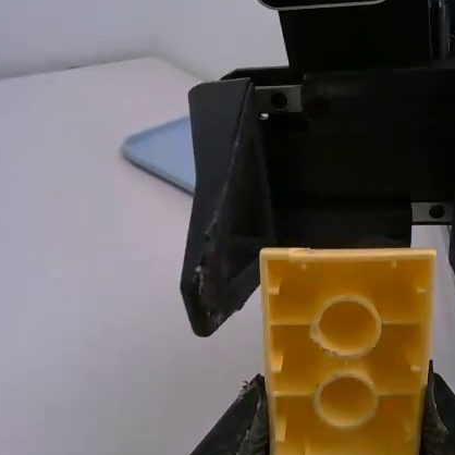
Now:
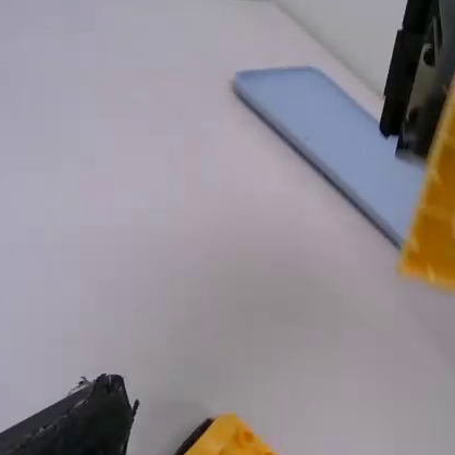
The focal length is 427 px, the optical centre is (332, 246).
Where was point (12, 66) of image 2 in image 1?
out of view
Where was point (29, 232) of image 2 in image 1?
out of view
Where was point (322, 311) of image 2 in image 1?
[256, 354]
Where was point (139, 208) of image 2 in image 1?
[37, 309]
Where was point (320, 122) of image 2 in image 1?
hidden
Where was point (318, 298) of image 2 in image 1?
[249, 343]
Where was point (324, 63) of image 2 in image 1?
hidden
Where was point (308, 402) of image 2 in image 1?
hidden
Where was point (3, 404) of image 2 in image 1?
out of view
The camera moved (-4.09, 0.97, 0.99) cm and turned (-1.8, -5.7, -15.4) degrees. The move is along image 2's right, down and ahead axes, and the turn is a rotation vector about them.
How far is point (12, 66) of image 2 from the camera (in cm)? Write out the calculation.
In image 1: out of view, so can't triangulate
Depth by eye: about 32.2 cm
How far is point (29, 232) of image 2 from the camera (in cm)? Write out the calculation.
In image 1: out of view, so can't triangulate
Depth by eye: about 24.7 cm
